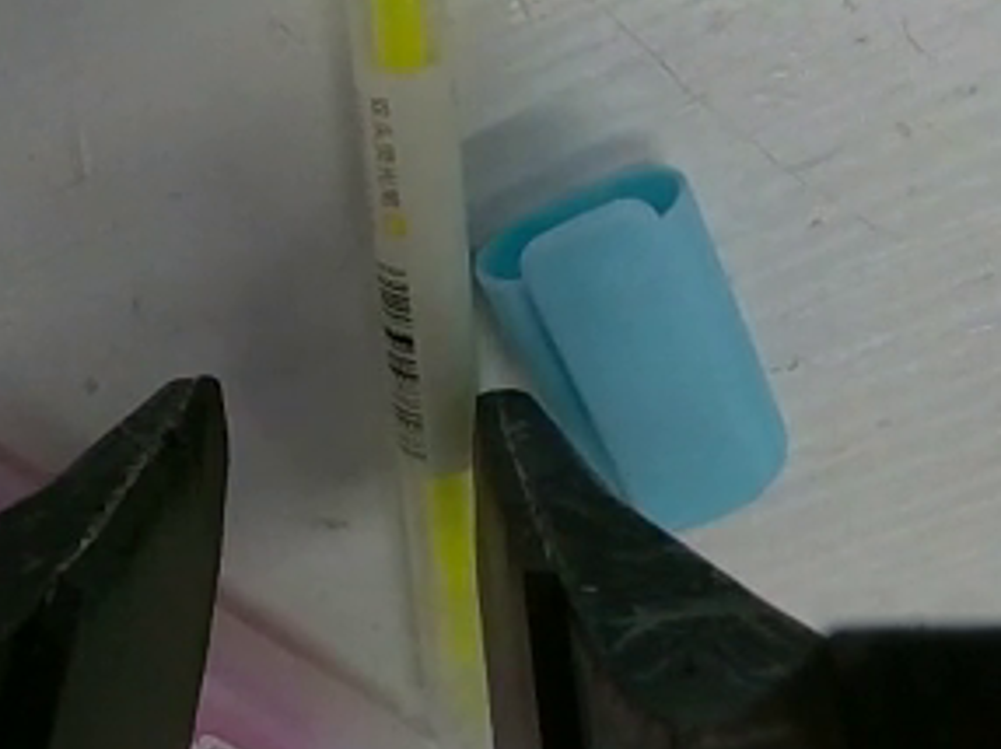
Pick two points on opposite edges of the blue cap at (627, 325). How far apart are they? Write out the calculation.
Actual size ≈ 4.0 cm
Edge pixels: (563, 196), (721, 512)
Size in pixels = sqrt((721 - 563)^2 + (512 - 196)^2) = 353 px
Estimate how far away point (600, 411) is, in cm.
14.6
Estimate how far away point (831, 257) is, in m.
0.156
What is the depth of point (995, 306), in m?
0.160
